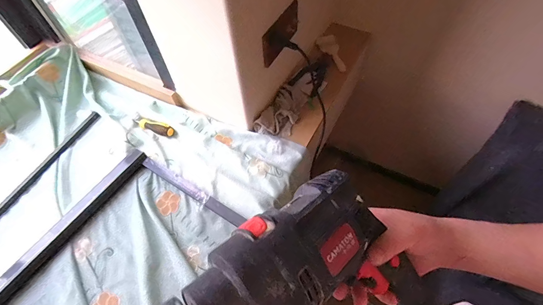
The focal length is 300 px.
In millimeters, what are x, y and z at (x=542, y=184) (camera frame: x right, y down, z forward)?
(878, 104, 965)

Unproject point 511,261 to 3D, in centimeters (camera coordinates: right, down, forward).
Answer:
(25.9, 11.7, 32.1)

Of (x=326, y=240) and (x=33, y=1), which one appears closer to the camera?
(x=326, y=240)

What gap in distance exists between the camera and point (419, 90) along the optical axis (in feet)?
4.332

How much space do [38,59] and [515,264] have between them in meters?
1.212

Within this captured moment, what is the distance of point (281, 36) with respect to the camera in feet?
2.291

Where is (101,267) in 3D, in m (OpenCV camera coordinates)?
(-0.376, 0.254, 0.658)

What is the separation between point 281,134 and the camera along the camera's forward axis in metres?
0.823

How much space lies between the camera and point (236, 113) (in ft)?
2.677

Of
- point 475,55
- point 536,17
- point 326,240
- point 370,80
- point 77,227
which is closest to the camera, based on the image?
point 326,240

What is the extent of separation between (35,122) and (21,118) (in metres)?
0.040

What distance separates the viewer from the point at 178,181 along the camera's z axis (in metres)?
0.758

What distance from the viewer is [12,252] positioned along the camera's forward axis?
0.667m

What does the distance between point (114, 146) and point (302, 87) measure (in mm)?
558

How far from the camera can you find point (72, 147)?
0.830 meters

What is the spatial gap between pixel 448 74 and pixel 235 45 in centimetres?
104.6

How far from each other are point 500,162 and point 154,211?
110.6 cm

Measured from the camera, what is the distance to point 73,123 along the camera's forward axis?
872 millimetres

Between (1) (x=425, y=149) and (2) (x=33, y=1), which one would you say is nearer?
(2) (x=33, y=1)

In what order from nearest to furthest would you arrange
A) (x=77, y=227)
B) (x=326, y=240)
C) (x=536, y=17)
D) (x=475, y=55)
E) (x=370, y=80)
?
1. (x=326, y=240)
2. (x=77, y=227)
3. (x=536, y=17)
4. (x=475, y=55)
5. (x=370, y=80)

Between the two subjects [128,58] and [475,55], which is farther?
[475,55]

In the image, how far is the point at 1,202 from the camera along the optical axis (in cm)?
77.6

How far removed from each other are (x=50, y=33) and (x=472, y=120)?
1.622 m
